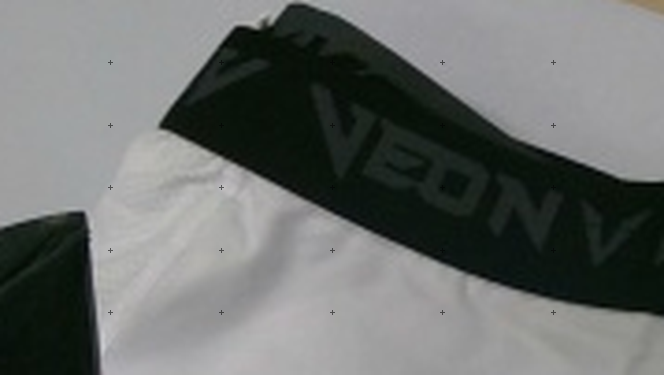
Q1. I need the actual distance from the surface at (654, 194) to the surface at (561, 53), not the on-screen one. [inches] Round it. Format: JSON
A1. {"answer_in": 3}

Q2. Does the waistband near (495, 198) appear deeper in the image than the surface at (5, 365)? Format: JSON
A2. {"answer": true}

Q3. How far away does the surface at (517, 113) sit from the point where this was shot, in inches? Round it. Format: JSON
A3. {"answer_in": 10}

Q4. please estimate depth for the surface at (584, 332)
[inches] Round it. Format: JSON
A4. {"answer_in": 7}

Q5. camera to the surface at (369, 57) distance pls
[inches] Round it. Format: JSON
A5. {"answer_in": 8}

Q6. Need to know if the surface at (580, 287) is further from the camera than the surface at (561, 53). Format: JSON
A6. {"answer": false}

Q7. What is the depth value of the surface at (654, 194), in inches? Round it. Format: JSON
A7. {"answer_in": 7}

